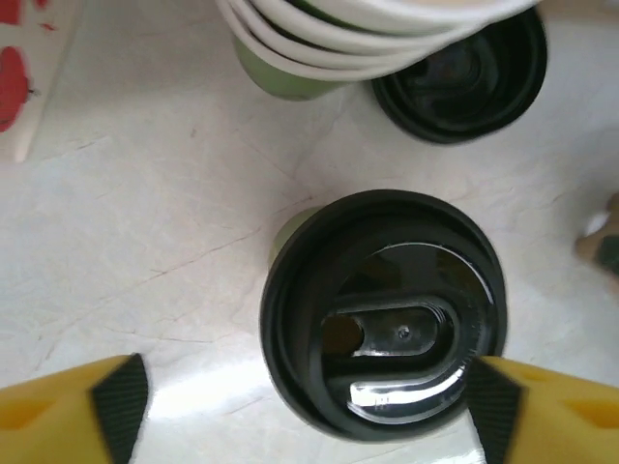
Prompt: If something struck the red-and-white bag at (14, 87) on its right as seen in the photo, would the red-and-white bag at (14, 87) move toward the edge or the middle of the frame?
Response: the edge

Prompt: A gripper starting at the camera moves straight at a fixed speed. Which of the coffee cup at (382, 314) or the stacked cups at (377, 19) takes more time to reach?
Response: the coffee cup

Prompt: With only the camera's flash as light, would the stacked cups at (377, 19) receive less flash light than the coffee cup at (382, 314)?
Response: no

